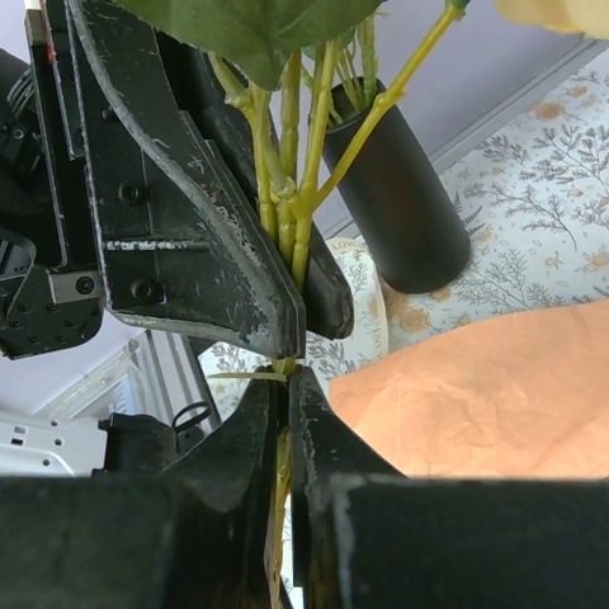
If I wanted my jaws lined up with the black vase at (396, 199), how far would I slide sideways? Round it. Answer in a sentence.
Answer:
To line the gripper up with the black vase at (396, 199), it needs to move 0.10 m right.
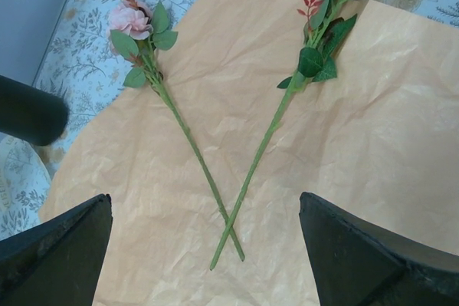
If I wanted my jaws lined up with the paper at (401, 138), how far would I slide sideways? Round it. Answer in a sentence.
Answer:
To line the gripper up with the paper at (401, 138), it needs to move 0.18 m right.
